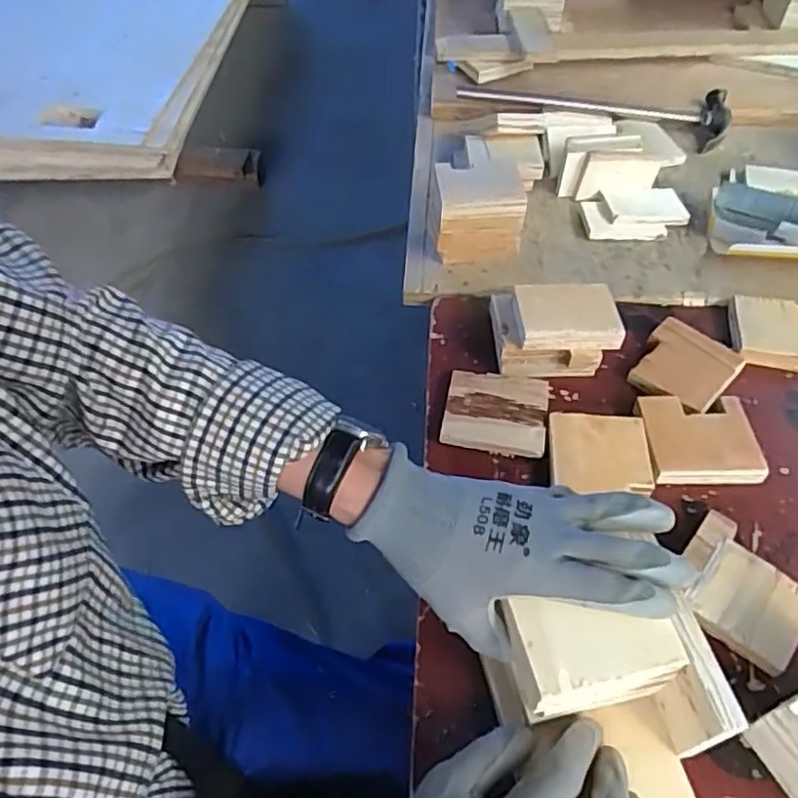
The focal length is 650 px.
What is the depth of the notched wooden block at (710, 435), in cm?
56.5
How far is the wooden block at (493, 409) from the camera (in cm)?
58.9
